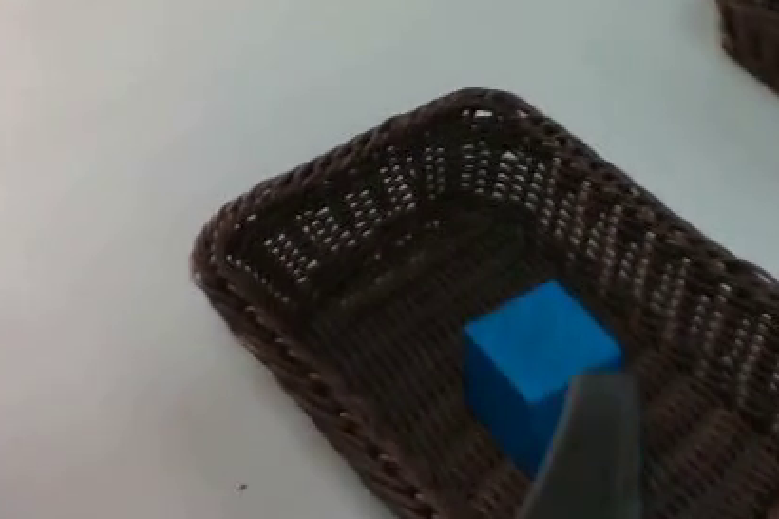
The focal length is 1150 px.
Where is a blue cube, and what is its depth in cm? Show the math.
Location: (525, 348)
Opposite edges: (479, 421), (588, 312)
Apparent size = √((588 - 479)² + (421 - 312)²) = 154 px
True size ≈ 7.0 cm
Depth = focal length · true size / apparent size = 1150 · 7.0 / 154 = 52.3 cm
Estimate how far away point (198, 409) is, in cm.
53.2
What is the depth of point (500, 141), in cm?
61.2
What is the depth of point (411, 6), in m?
0.79
